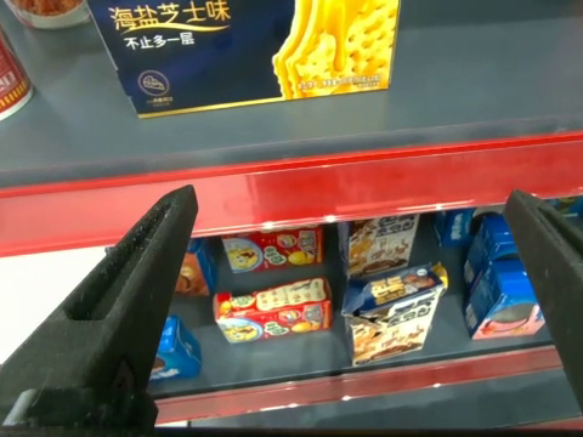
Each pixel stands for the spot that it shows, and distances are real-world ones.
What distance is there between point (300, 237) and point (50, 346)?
512 millimetres

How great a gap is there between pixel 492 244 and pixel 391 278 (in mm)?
166

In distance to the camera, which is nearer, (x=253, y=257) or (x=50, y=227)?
(x=50, y=227)

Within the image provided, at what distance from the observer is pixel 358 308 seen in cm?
43.2

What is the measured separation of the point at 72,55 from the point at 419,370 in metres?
0.531

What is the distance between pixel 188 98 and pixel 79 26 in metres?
0.165

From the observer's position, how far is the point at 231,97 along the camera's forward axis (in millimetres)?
248

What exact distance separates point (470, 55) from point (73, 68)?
28.4 centimetres

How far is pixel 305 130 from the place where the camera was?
0.234m

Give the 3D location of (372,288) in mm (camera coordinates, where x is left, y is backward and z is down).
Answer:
(-92, -444, 79)

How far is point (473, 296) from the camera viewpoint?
21.21 inches

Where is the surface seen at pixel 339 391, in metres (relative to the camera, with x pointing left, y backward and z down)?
(-0.066, -0.534, 0.237)

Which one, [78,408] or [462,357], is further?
[462,357]

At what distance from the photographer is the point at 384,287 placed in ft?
1.462

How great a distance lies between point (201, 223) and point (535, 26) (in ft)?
0.967

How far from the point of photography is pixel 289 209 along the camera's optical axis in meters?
0.235

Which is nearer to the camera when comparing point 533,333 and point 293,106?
point 293,106

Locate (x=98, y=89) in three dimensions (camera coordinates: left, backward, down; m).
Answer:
(0.129, -0.274, -0.087)

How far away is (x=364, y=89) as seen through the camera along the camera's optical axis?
254mm

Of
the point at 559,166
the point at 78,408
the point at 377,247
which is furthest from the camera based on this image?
the point at 377,247

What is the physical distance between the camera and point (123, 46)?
0.217 m

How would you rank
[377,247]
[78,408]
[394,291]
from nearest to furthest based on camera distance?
[78,408], [394,291], [377,247]

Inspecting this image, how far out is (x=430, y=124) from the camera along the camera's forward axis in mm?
231
